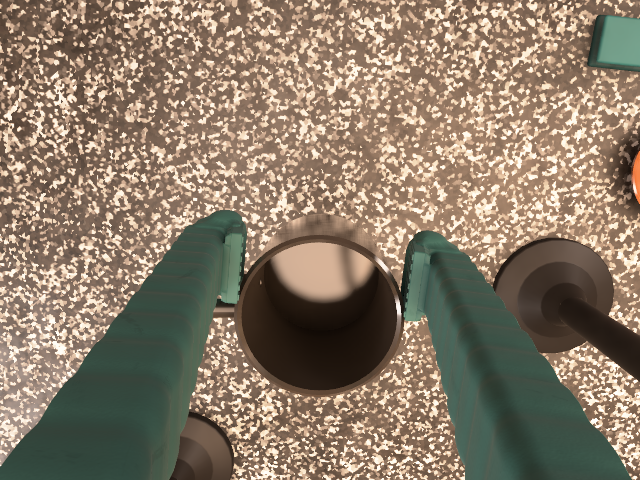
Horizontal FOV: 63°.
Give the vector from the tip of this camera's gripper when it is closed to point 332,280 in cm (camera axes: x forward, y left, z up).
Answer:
(6.1, -0.6, -1.5)

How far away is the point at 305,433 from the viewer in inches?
24.42

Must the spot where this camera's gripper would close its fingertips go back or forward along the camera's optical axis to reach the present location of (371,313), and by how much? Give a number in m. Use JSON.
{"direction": "forward", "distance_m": 0.049}

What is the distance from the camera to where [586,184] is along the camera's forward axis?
55.9 centimetres

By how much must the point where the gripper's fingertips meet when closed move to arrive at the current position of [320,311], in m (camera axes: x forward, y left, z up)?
(0.065, 0.002, -0.037)

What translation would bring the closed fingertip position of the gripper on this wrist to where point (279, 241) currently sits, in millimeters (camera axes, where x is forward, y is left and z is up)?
(-19, 25, 12)

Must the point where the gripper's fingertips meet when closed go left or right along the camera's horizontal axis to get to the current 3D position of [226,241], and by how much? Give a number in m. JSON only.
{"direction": "left", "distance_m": 0.050}

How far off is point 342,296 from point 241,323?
10.2 cm

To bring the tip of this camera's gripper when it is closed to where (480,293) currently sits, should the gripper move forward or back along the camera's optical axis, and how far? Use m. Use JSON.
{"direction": "back", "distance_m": 0.094}

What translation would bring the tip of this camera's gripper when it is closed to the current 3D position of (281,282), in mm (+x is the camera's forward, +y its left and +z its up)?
(62, 30, -16)

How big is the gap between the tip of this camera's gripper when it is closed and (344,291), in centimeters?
6.8

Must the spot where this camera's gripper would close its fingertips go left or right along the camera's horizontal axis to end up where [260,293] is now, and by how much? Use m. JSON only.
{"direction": "left", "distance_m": 0.042}

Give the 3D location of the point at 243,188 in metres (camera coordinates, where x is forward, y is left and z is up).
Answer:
(0.566, 0.083, 0.056)

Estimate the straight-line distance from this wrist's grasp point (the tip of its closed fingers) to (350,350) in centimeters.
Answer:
6.4

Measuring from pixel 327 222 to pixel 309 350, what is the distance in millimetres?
86

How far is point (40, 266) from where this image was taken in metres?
0.59

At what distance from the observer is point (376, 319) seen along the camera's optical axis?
334 mm

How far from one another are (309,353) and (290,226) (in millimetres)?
82

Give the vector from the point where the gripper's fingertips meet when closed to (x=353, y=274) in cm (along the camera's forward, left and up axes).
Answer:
(6.0, -2.1, -1.1)

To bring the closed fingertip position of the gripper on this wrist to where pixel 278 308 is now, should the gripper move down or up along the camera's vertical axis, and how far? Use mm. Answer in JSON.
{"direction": "down", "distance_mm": 35}
